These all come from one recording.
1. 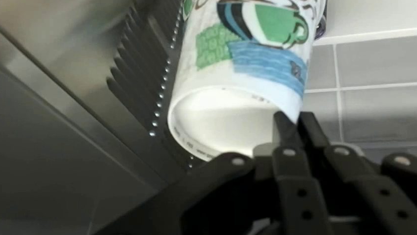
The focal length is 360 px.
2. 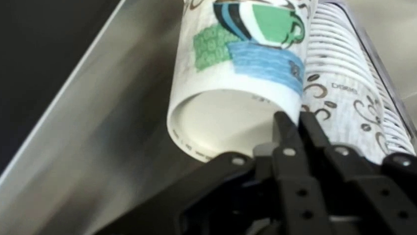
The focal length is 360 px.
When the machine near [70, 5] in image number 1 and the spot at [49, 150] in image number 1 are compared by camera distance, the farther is the spot at [49, 150] in image number 1.
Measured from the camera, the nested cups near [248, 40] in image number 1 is one hundred sixty-four millimetres away.
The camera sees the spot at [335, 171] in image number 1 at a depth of one hundred sixteen millimetres.
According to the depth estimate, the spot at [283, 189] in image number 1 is ninety-nine millimetres from the camera.
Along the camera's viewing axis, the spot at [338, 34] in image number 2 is two hundred forty-three millimetres out.
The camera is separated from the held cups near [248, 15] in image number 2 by one hundred sixty-six millimetres.
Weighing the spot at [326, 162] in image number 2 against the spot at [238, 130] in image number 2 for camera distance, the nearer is the spot at [326, 162] in image number 2.
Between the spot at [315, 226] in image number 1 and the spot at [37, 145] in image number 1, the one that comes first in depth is the spot at [315, 226] in image number 1.
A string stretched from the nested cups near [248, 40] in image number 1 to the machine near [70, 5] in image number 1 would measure one hundred fifty-eight millimetres.
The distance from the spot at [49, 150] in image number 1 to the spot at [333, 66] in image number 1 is four hundred eighty-four millimetres.
